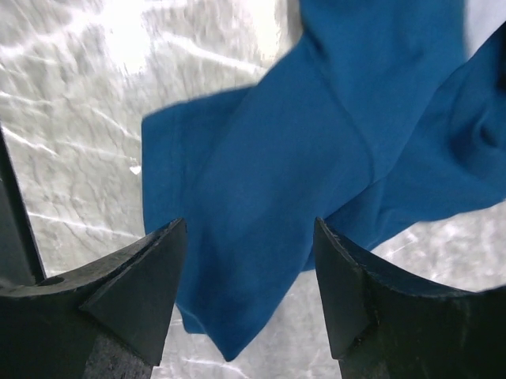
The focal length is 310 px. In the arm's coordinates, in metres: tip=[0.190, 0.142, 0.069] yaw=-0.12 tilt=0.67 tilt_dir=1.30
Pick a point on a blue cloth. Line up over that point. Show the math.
Blue cloth: pixel (357, 136)
Spot straight below the gripper: (244, 209)
Gap right in the picture ≈ 0.066 m
Gap up in the picture ≈ 0.041 m
Picture right, in the arm's axes = (cos(yaw), sin(yaw)) = (cos(-0.12), sin(-0.12)) = (0.993, -0.120)
Picture up, in the arm's axes = (-sin(yaw), cos(yaw)) = (0.120, 0.993)
Move = gap right × picture right + gap up × picture up = 0.066 × (0.993, -0.120) + 0.041 × (0.120, 0.993) = (0.070, 0.033) m
Goal = tip + move = (0.190, 0.142) + (0.070, 0.033) = (0.260, 0.175) m
Distance to move = √(0.070² + 0.033²) = 0.077 m
Lined up before the move (within 0.02 m)? 0.077 ≥ 0.02, so no
